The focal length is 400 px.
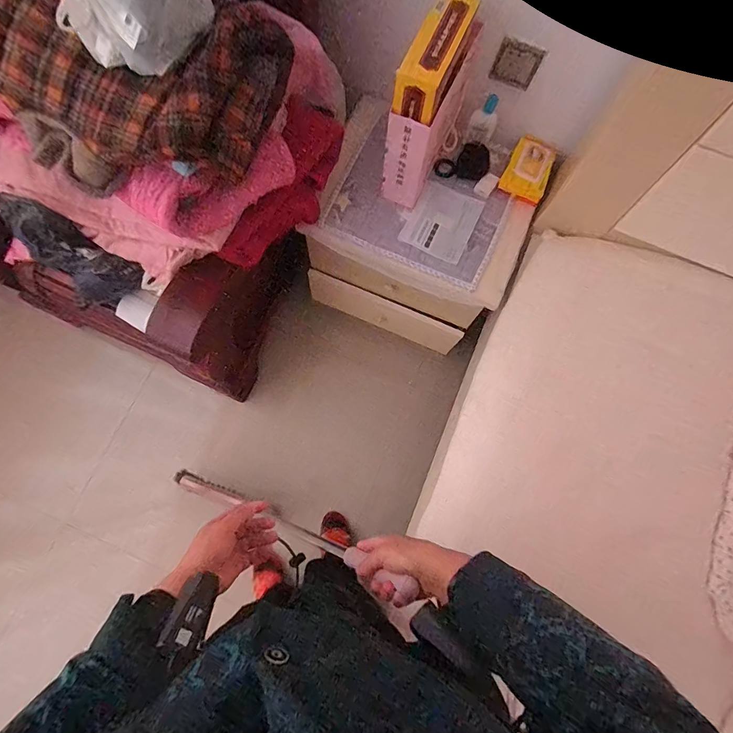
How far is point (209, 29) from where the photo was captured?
588 millimetres

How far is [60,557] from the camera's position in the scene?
165.2 cm

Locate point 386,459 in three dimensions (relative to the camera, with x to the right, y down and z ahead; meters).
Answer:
(0.067, 0.320, 1.381)

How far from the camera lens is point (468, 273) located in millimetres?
908

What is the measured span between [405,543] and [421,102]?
0.69m

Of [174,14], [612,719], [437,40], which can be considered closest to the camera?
[612,719]

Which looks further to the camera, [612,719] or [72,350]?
[72,350]

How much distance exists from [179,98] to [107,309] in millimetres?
584

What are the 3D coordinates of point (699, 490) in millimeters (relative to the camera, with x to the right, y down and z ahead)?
(633, 237, 788)

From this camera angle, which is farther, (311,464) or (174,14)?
(311,464)

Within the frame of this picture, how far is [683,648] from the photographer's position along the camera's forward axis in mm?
748

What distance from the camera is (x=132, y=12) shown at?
0.55m

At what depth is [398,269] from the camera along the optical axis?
903 mm

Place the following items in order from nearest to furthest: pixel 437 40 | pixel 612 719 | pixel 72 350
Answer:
1. pixel 612 719
2. pixel 437 40
3. pixel 72 350

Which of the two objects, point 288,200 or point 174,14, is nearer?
point 174,14

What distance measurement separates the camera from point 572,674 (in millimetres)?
295

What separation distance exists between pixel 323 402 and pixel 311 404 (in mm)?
65

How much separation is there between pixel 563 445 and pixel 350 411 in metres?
0.82

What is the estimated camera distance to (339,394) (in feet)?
4.92

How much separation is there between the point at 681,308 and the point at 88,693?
110.7 centimetres

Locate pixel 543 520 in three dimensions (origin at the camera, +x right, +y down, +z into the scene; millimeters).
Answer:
(323, 282, 747)

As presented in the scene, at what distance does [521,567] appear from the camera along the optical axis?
0.73 m

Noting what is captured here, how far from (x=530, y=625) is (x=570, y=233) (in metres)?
0.83
